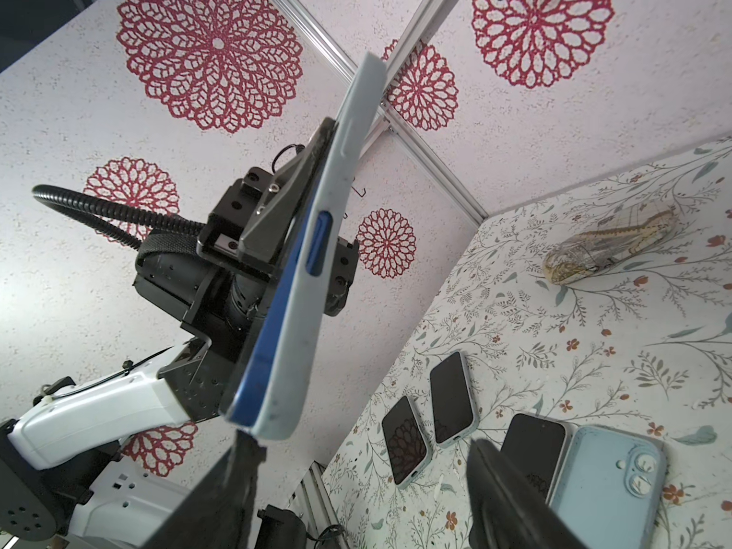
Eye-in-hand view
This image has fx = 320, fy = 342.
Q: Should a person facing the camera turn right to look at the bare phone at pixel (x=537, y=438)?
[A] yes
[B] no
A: [B] no
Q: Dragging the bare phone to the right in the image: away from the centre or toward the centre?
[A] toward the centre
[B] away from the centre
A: [B] away from the centre
